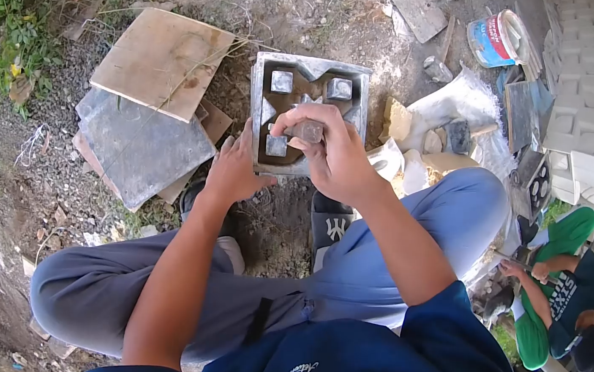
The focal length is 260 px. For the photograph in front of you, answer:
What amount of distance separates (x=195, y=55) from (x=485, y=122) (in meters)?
0.94

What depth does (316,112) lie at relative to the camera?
229mm

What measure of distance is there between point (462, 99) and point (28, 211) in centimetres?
141.2

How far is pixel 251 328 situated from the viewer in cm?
38.7

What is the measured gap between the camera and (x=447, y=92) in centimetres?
67.3

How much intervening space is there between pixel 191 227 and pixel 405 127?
581 mm

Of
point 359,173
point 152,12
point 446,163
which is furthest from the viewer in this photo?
point 446,163

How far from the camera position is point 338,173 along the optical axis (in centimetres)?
26.7

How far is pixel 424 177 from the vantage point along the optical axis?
0.62 metres

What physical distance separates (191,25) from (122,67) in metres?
0.19

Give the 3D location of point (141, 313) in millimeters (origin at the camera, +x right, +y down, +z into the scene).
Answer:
(-176, 154, 240)

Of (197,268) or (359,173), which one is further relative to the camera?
(197,268)

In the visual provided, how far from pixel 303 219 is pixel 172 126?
394 mm

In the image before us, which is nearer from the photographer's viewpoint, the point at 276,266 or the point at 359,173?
the point at 359,173

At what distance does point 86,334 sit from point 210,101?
1.724 ft

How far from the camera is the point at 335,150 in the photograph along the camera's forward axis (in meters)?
0.24

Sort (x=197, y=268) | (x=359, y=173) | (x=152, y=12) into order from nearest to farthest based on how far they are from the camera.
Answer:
(x=359, y=173), (x=197, y=268), (x=152, y=12)

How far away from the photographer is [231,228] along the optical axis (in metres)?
0.63

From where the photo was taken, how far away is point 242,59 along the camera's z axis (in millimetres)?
553

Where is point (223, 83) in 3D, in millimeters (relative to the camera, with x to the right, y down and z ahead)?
(-166, -240, 555)

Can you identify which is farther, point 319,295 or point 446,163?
point 446,163

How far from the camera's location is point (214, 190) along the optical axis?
0.36 meters

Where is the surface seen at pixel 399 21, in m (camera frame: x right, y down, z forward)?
(0.313, -0.455, 0.596)
